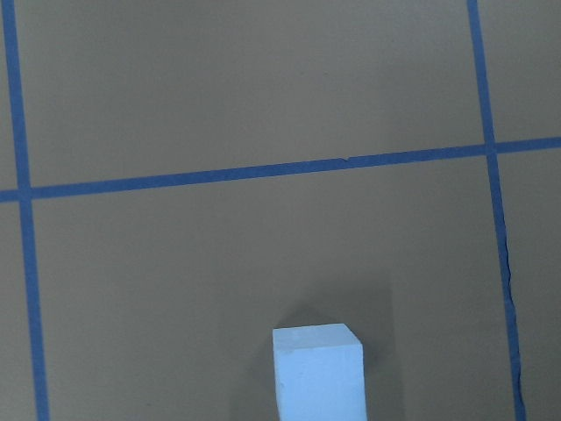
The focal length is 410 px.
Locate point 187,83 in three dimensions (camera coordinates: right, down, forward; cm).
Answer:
(-8.0, -11.0, 34.8)

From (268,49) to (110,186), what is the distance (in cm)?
17.9

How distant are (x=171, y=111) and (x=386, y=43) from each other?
20.0 cm

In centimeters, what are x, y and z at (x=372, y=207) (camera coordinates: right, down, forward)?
(8.2, -0.4, 36.0)

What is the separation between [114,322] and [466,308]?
30.7cm

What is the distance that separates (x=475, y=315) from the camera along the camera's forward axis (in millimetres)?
366

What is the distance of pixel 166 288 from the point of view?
34.3 centimetres

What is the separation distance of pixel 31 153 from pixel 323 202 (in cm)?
24.7

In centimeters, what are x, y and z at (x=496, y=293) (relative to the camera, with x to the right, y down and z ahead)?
(19.6, 7.4, 36.9)

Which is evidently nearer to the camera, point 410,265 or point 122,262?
point 122,262

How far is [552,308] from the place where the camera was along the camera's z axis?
0.37m

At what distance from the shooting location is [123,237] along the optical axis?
1.116 ft

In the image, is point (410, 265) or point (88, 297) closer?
point (88, 297)

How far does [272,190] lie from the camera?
35.3 centimetres

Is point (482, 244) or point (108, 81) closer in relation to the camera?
point (108, 81)

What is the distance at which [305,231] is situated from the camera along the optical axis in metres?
0.35

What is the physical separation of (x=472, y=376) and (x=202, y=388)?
0.24 meters

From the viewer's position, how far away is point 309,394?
0.28m

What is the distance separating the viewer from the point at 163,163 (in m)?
0.34

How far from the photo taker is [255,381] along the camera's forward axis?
13.67 inches

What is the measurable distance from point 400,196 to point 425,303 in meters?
0.10
